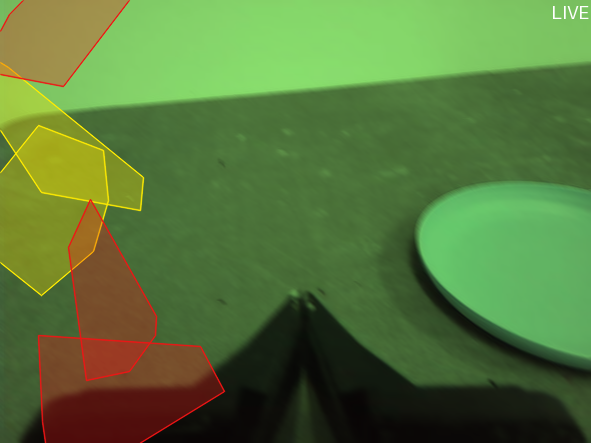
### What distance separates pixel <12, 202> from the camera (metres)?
0.448

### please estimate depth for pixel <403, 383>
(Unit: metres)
0.079

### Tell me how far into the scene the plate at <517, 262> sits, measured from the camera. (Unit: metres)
0.321

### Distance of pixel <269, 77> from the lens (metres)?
0.745

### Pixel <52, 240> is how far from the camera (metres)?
0.383

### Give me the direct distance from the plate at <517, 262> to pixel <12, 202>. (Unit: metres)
0.492

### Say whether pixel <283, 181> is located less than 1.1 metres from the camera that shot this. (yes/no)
yes

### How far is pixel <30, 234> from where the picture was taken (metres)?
0.392

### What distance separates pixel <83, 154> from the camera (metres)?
0.550

